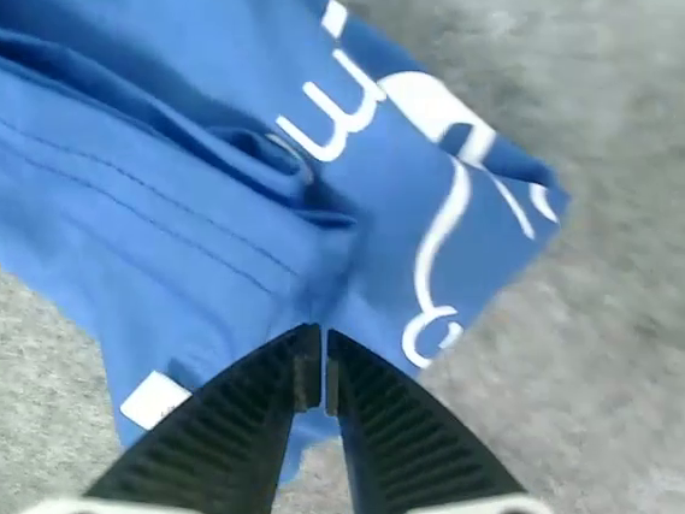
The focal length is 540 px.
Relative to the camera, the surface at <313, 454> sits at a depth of 21 centimeters.
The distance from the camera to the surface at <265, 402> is 11 centimeters.
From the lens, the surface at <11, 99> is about 14 centimeters away.
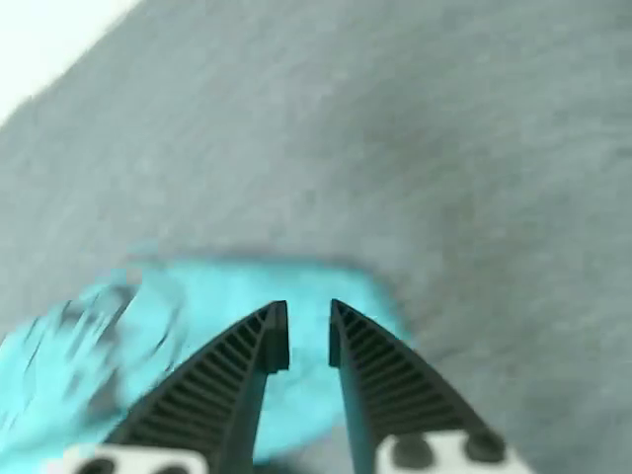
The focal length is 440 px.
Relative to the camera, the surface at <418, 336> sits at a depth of 28 centimeters.
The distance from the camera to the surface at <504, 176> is 28 centimeters.
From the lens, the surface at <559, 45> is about 28 centimeters away.
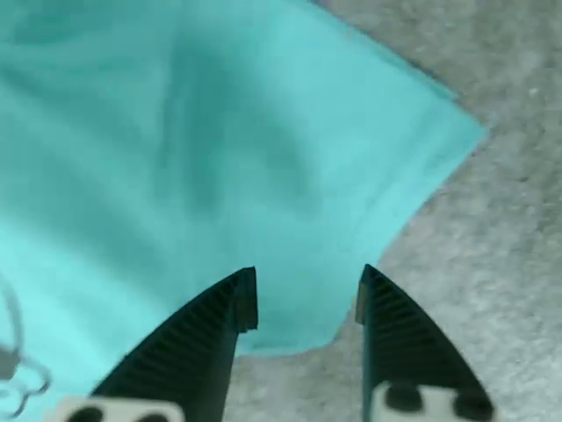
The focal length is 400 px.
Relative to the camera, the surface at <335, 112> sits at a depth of 14 centimeters.
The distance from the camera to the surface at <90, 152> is 15 centimeters.
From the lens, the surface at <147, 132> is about 14 centimeters away.
